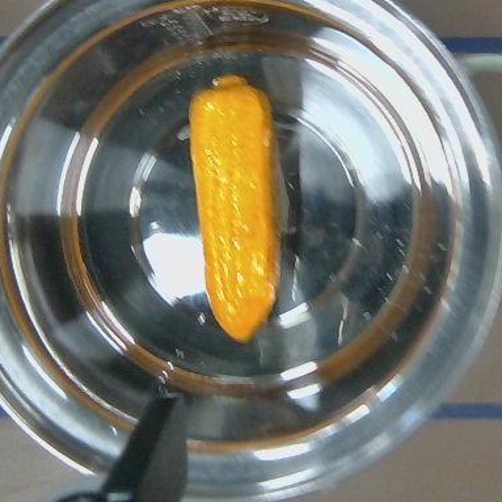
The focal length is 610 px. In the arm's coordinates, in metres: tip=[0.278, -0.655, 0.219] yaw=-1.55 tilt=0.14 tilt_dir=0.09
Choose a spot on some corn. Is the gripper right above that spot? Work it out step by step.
Corn: at (232, 135)
Going straight down, the gripper lands at: (347, 305)
Offset right in the picture ~ -0.058 m
Offset up in the picture ~ 0.092 m
Picture right, in the arm's axes = (cos(yaw), sin(yaw)) = (cos(-1.55), sin(-1.55)) = (0.021, -1.000)
Picture up, in the arm's axes = (-sin(yaw), cos(yaw)) = (1.000, 0.021)
Move = offset right * picture right + offset up * picture up = -0.058 * (0.021, -1.000) + 0.092 * (1.000, 0.021) = (0.091, 0.060) m
Target = tip + move = (0.278, -0.655) + (0.091, 0.060) = (0.369, -0.595) m
Distance to move = sqrt(0.091**2 + 0.060**2) = 0.109 m
Lined up (within 0.02 m)? 0.109 >= 0.02, so no
